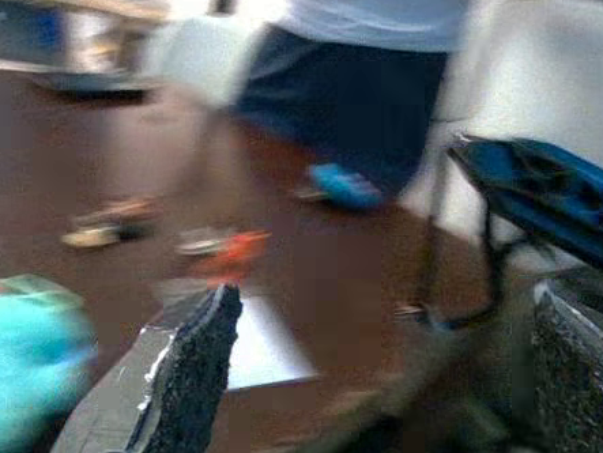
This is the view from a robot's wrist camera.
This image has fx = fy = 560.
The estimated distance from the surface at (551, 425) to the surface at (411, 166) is 33.1in.
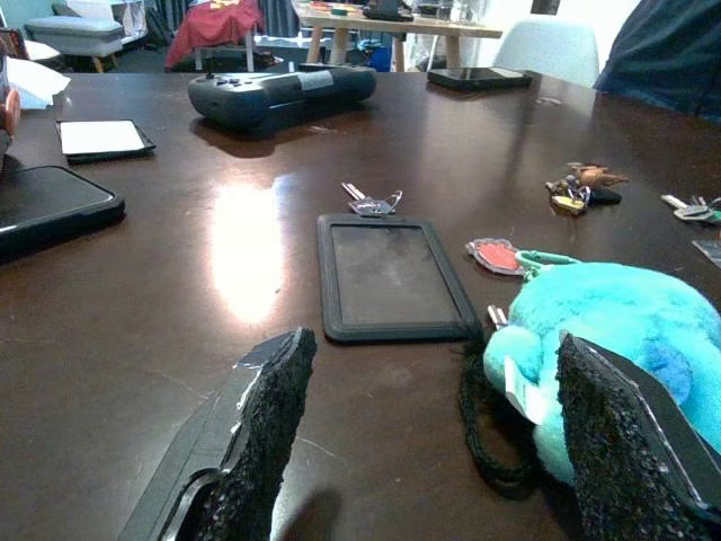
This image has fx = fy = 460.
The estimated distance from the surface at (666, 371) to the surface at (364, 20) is 49.4in.
